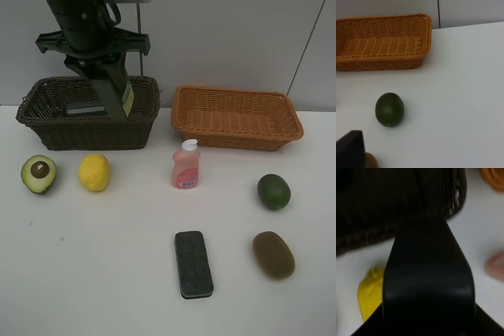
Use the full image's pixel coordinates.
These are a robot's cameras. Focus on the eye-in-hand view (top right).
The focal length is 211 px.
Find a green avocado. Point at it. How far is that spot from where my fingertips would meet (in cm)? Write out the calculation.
Where the fingertips would meet: at (439, 139), depth ≈ 12.0 cm
Green avocado: at (389, 109), depth ≈ 40.8 cm
Forward = object depth - fingertip depth = 40.8 - 12.0 = 28.8 cm
Right of the fingertips ≈ -8.6 cm
Down from the fingertips ≈ 1.5 cm
Straight-line distance = √(forward² + right² + down²) = √(28.8² + (-8.6)² + 1.5²) = 30.1 cm
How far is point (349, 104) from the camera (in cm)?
49.1
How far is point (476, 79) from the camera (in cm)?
50.5
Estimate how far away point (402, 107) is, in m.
0.431
